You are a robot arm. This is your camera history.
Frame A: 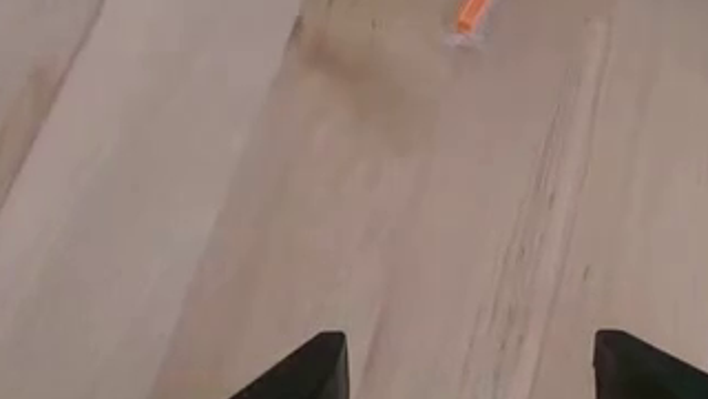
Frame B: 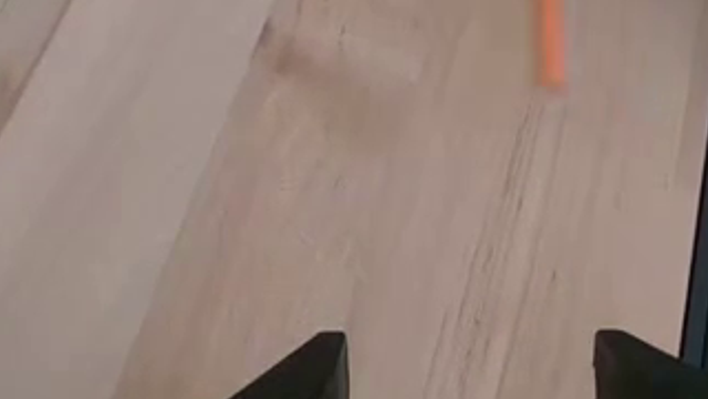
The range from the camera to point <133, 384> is 6.6 in.
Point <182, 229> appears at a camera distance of 7.2 in.
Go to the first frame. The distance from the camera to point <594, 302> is 8.0 in.
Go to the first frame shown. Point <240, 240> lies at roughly 7.2 in from the camera.
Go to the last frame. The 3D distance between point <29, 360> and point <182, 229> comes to 1.8 in.
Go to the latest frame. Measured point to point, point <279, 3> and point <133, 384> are 4.4 in apart.
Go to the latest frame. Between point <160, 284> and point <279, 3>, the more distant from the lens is point <279, 3>.
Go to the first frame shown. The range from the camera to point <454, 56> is 8.5 in.
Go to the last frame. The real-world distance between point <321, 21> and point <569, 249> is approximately 3.9 in.
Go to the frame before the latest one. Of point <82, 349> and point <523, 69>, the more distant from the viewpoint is point <523, 69>.
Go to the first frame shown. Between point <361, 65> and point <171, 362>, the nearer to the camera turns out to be point <171, 362>.
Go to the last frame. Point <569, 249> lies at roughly 8.4 in from the camera.
